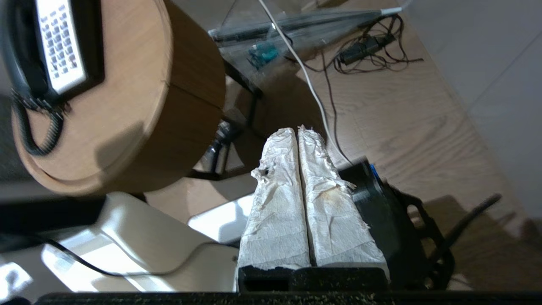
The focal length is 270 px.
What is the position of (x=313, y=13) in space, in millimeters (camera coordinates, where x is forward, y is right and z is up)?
(822, 133, 439)

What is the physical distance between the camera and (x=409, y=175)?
78.9 cm

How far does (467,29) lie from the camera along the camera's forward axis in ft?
1.694

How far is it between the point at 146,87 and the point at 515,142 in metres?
0.706

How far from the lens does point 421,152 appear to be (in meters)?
0.778

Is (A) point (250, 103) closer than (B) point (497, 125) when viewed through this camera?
No

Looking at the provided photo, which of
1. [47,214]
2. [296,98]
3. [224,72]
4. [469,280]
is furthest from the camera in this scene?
[296,98]

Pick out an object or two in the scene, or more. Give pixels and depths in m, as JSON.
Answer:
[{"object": "keypad", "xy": [59, 42], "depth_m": 0.443}]

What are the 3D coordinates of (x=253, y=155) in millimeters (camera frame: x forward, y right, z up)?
(977, -62, 4)

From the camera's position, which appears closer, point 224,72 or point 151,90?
point 151,90

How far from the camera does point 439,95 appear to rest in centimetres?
75.4

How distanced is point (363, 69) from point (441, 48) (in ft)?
0.751

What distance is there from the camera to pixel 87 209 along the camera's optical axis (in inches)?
13.29

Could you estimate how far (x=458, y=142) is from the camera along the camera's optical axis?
28.74 inches

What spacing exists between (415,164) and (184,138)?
2.153 feet

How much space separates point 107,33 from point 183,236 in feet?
1.168

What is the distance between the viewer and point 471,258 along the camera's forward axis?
2.331ft

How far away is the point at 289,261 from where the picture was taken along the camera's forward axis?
0.220 feet
